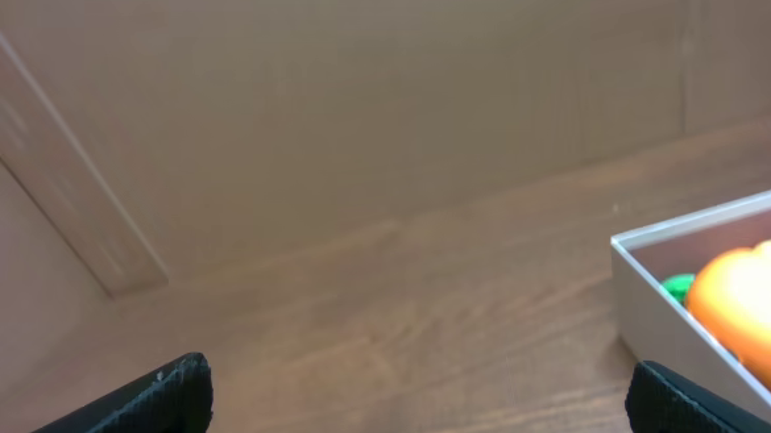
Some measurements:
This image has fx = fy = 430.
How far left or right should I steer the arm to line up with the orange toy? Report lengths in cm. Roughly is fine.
18 centimeters to the right
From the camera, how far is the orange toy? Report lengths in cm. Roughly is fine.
about 22 centimeters
